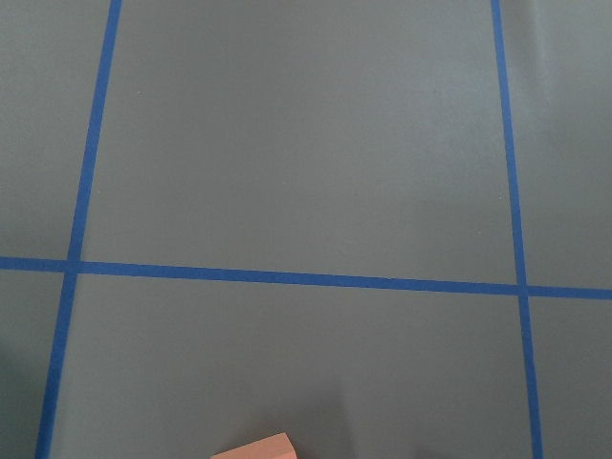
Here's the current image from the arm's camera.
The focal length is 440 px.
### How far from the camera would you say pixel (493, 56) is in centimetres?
48.4 cm

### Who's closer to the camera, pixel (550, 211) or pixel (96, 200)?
Pixel (96, 200)

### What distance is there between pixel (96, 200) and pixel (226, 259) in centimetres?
12.1 cm

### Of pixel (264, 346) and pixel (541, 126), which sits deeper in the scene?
Pixel (541, 126)

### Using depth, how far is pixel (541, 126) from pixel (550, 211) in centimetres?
9.5 cm

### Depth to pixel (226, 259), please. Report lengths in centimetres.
38.5 cm

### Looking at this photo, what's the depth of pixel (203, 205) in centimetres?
39.3 cm

